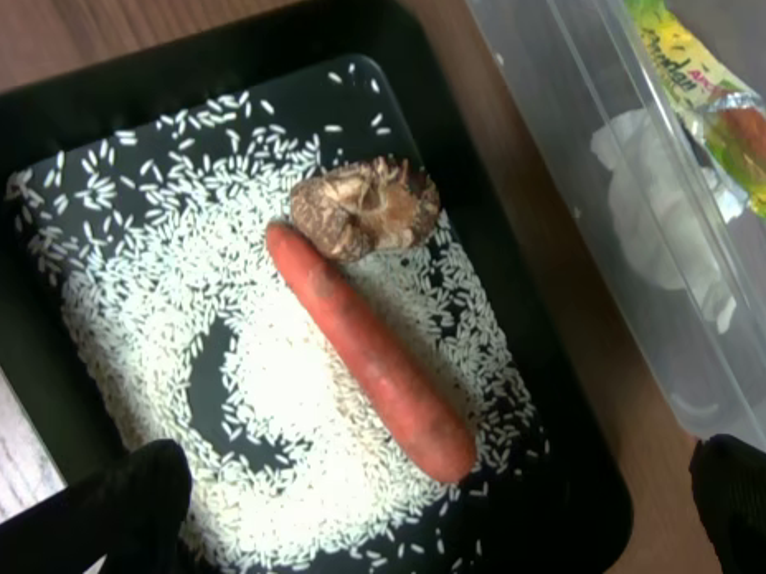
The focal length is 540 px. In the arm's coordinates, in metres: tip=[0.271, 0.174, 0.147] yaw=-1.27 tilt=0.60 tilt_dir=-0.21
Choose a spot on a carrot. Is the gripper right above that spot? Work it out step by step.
Carrot: at (426, 426)
Going straight down, the gripper lands at: (331, 371)
Offset right in the image: about 0.036 m
Offset up in the image: about -0.021 m
Image right, in the arm's axes = (cos(yaw), sin(yaw)) = (cos(-1.27), sin(-1.27)) = (0.296, -0.955)
Image up, in the arm's axes = (-sin(yaw), cos(yaw)) = (0.955, 0.296)
Move = offset right * image right + offset up * image up = 0.036 * (0.296, -0.955) + (-0.021) * (0.955, 0.296) = (-0.009, -0.041) m
New position = tip + move = (0.271, 0.174) + (-0.009, -0.041) = (0.262, 0.133) m
Length of the move = sqrt((-0.009)^2 + (-0.041)^2) = 0.042 m
Lined up (within 0.02 m)? 0.042 >= 0.02, so no
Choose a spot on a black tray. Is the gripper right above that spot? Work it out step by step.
Black tray: at (7, 131)
Going straight down, the gripper lands at: (331, 371)
Offset right in the image: about -0.119 m
Offset up in the image: about 0.090 m
Image right, in the arm's axes = (cos(yaw), sin(yaw)) = (cos(-1.27), sin(-1.27)) = (0.296, -0.955)
Image up, in the arm's axes = (-sin(yaw), cos(yaw)) = (0.955, 0.296)
Move = offset right * image right + offset up * image up = -0.119 * (0.296, -0.955) + 0.090 * (0.955, 0.296) = (0.051, 0.140) m
New position = tip + move = (0.271, 0.174) + (0.051, 0.140) = (0.322, 0.314) m
Length of the move = sqrt(0.051^2 + 0.140^2) = 0.149 m
Lined up (within 0.02 m)? 0.149 >= 0.02, so no
